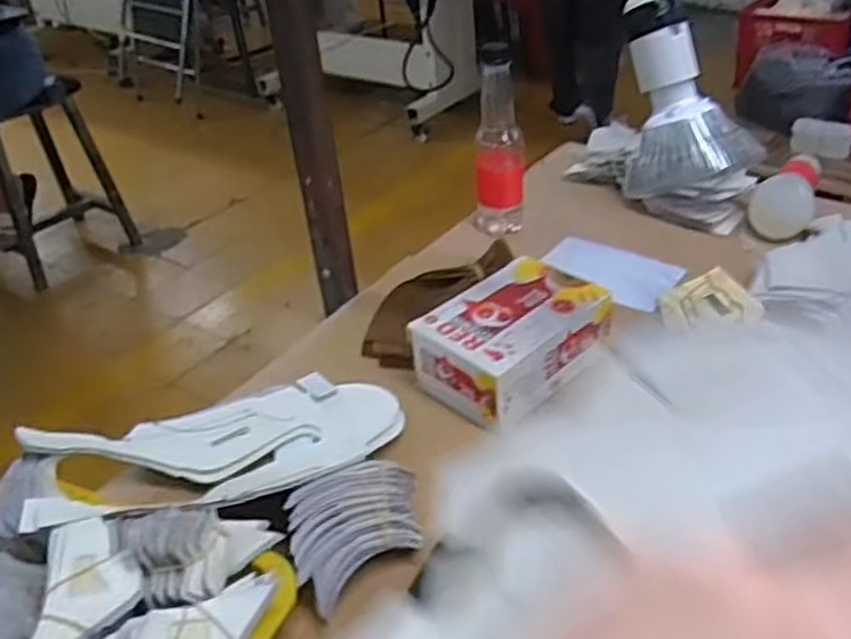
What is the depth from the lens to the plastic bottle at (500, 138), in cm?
91.4
